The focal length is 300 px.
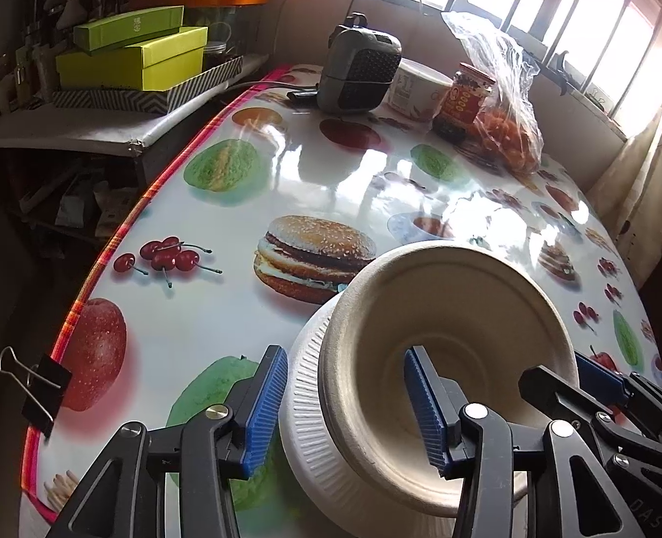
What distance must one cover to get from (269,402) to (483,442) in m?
0.068

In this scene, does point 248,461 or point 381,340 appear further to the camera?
point 381,340

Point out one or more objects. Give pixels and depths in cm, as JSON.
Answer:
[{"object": "fruit-print table", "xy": [345, 177], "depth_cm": 30.0}]

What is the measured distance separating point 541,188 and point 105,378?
660mm

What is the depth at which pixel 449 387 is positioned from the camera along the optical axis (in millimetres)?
88

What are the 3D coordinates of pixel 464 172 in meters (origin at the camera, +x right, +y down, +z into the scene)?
(0.187, -0.137, 0.382)

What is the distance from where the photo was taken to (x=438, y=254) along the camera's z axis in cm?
15.2

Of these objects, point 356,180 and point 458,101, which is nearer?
point 356,180

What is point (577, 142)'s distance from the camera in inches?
22.75

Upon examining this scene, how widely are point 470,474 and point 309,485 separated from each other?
9.2 centimetres

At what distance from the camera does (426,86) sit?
412 millimetres

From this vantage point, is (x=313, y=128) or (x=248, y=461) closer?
(x=248, y=461)

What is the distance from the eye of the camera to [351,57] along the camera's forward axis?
1.021ft

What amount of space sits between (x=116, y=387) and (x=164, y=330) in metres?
0.050

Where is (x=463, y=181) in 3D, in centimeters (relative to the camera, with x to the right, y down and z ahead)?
(17.3, -11.6, 36.1)

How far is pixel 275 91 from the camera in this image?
409mm

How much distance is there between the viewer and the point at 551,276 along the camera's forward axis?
291mm

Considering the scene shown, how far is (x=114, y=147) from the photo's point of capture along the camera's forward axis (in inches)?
11.09
